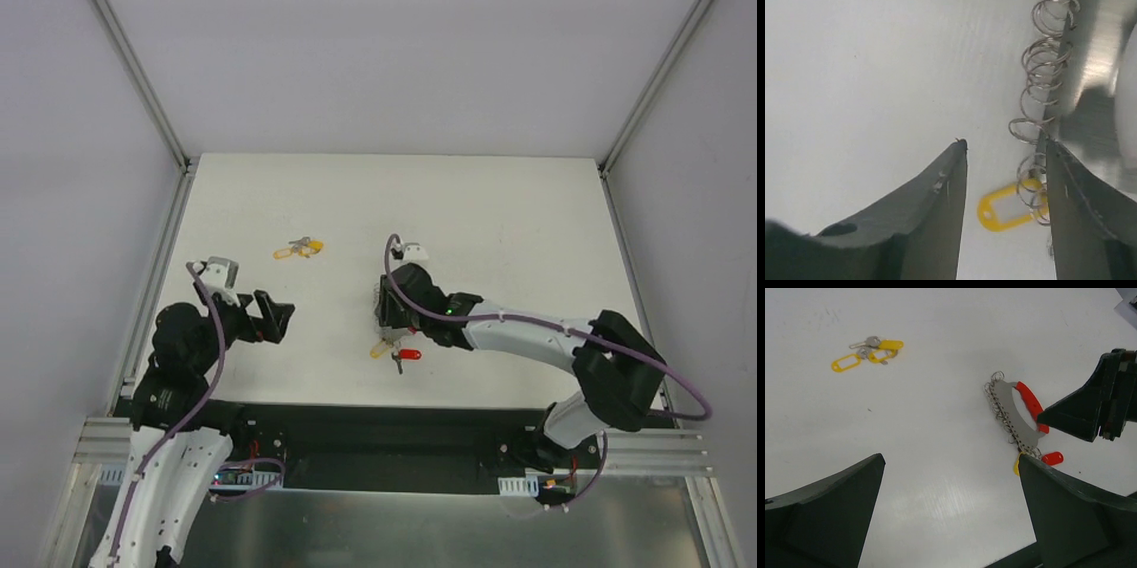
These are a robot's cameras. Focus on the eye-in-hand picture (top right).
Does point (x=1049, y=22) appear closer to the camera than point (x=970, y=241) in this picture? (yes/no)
yes
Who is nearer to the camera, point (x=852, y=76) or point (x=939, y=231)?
point (x=939, y=231)
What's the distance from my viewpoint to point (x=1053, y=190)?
approximately 5.0 inches
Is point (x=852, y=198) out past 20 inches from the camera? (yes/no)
no
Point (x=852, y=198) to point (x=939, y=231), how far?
approximately 8.1 inches
